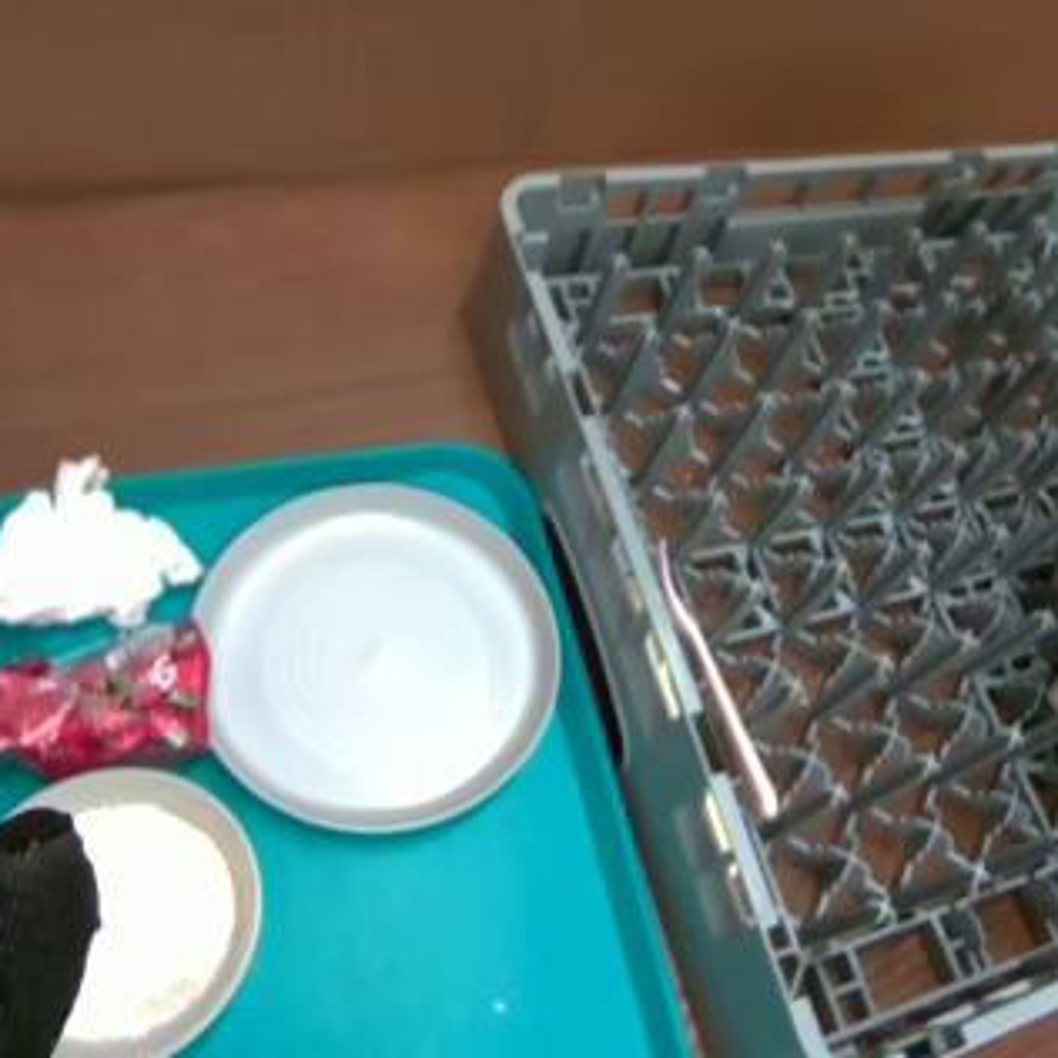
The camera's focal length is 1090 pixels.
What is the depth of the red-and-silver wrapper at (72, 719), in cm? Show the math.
True size ≈ 4.8 cm
Endpoints: (63, 663), (81, 769)
Apparent size = √((81 - 63)² + (769 - 663)²) = 108 px
Depth = focal length · true size / apparent size = 1090 · 4.8 / 108 = 48.4 cm
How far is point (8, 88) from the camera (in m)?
0.598
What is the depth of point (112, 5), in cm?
57.7
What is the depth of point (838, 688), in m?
0.611
